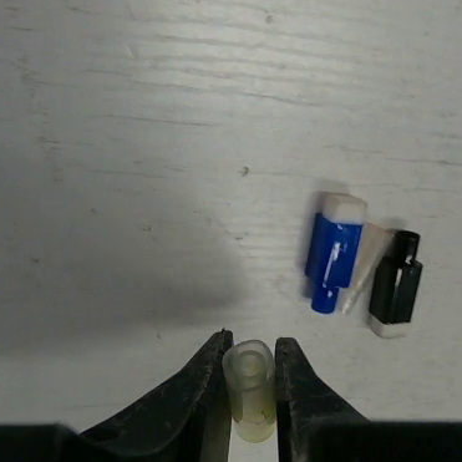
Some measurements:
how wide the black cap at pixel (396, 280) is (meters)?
I'd put it at 0.016 meters.

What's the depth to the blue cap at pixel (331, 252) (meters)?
I'd say 0.160 meters.

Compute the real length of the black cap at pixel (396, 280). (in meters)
Best guess, 0.035 meters.

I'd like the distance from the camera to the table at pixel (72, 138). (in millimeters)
The camera is 132 millimeters from the table at pixel (72, 138).

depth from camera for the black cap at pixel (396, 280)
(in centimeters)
17.4 centimeters or so.

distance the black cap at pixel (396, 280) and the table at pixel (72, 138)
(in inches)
About 4.5 inches.

